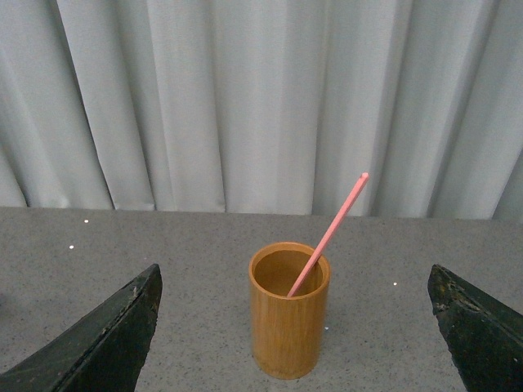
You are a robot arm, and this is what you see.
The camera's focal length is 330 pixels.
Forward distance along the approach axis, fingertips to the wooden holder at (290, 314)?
12.6 cm
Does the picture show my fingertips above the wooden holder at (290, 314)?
yes
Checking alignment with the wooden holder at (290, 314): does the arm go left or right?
right
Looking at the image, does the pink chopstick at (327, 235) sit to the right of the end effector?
yes
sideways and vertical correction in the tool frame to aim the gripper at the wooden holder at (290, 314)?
right by 1.8 cm / down by 16.6 cm
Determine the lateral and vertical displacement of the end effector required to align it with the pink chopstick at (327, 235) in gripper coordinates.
right by 5.6 cm / down by 12.2 cm
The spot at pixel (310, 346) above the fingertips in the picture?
no
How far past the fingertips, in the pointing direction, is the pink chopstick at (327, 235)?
18.5 cm
